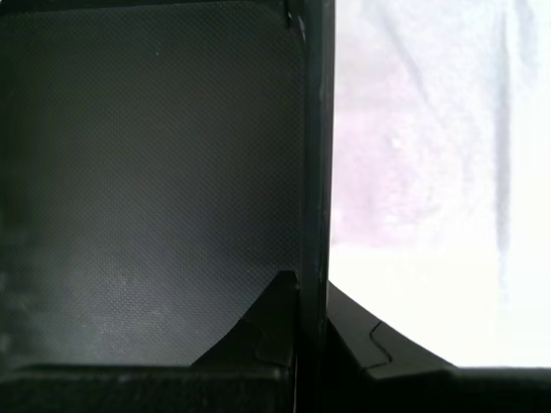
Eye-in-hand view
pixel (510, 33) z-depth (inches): 10.3
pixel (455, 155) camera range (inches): 10.4
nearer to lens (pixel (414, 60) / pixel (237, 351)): pixel (237, 351)
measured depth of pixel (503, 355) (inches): 10.2
